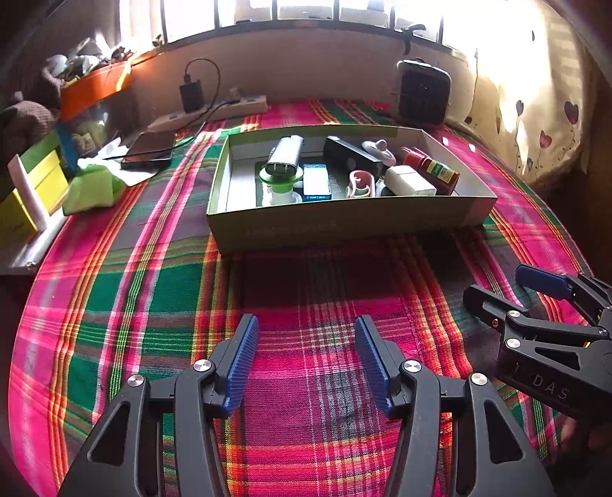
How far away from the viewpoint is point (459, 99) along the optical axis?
42.7 cm

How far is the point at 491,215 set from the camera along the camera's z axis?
19.5 cm

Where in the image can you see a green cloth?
(92, 187)

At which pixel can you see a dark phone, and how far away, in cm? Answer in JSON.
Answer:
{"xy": [155, 142], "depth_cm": 28.3}

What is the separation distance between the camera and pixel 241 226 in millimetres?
141

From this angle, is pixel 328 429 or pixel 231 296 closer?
pixel 328 429

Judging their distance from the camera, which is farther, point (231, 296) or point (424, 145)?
point (424, 145)

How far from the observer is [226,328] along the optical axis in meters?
0.125

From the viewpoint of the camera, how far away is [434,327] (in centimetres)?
12.3

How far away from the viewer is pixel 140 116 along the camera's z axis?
43.5 centimetres

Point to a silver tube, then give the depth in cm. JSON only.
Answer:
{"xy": [285, 157], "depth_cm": 16.0}

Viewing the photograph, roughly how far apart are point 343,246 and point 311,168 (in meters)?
0.083

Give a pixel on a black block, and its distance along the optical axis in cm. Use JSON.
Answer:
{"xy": [350, 157], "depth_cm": 20.7}

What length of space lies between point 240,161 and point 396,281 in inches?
8.21

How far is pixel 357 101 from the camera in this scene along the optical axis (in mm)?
466

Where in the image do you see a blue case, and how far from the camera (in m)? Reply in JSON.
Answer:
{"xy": [316, 182], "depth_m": 0.185}

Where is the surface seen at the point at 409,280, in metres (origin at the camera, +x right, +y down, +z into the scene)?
(0.069, 0.014, 0.145)

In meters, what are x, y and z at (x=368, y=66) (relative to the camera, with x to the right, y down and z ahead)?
(0.152, -0.466, 0.413)

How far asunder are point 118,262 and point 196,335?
11.1 cm

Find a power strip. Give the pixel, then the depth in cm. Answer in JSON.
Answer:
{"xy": [214, 111], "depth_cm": 36.7}

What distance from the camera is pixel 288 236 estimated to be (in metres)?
0.154

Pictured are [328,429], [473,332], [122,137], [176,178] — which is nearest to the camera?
[328,429]

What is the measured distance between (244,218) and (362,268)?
8.1cm
